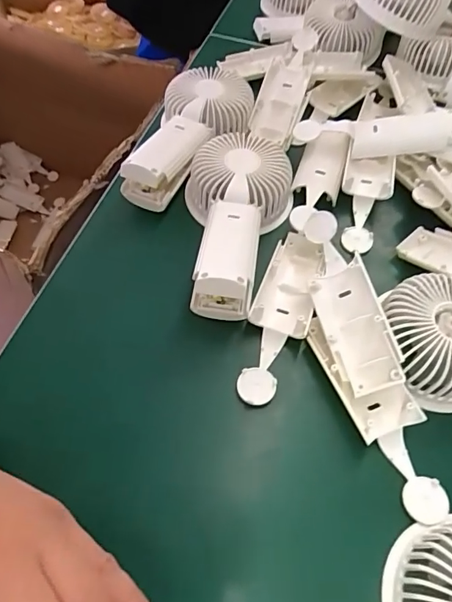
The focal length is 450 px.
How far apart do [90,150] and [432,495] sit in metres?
0.85

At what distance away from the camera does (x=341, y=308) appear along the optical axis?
0.31 metres

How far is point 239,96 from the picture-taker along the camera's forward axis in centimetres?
39.9

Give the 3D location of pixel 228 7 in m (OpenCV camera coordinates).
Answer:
(0.003, -0.360, 0.539)

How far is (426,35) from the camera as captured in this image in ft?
1.44

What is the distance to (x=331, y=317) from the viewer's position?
0.31 m

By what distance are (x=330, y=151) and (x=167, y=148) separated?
141 millimetres

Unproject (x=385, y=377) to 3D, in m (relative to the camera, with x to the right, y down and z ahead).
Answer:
(0.099, 0.047, 0.282)

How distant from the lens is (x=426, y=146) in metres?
0.37

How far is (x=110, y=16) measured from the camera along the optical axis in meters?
1.38

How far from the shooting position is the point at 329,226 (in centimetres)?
32.5

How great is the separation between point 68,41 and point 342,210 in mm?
513

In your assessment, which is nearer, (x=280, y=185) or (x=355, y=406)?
(x=355, y=406)

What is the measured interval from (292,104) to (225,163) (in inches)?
4.20

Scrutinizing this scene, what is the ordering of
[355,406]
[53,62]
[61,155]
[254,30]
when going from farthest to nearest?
[61,155] > [53,62] > [254,30] > [355,406]

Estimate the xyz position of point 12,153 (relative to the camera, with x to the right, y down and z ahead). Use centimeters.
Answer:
(-48.7, -33.7, 102.5)

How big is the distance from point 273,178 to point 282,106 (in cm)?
10.2

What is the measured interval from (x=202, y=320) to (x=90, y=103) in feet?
1.98

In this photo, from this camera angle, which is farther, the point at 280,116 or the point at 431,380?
the point at 280,116

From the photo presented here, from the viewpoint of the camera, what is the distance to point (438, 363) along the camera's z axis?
0.921 ft

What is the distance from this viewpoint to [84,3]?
1381mm

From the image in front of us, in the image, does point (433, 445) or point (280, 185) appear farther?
point (280, 185)

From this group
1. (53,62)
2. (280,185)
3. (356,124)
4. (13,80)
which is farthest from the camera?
(13,80)
